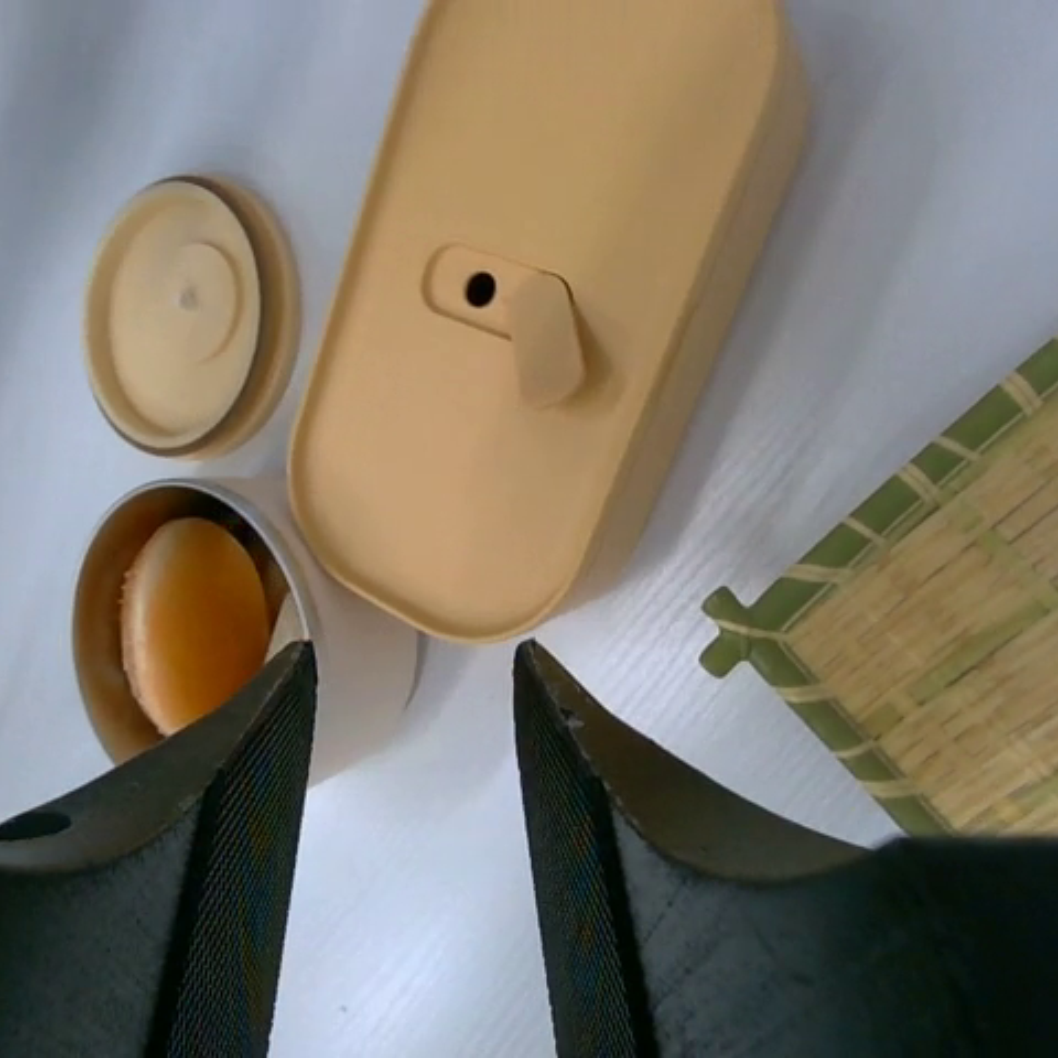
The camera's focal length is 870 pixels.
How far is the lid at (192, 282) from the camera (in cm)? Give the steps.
Physical size ~ 10.6 cm
Edges: (192, 179), (192, 455)
Size in the image = 455 - 179 = 276 px
Distance = focal length * physical size / size in the image = 870 * 10.6 / 276 = 33.4 cm
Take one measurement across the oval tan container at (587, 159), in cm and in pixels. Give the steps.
Physical size ~ 10.7 cm
Edges: (356, 240), (716, 353)
Size in the image = sqrt((716 - 356)**2 + (353 - 240)**2) = 377 px
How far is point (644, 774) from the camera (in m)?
0.089
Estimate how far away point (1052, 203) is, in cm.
20.3
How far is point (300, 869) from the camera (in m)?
0.346
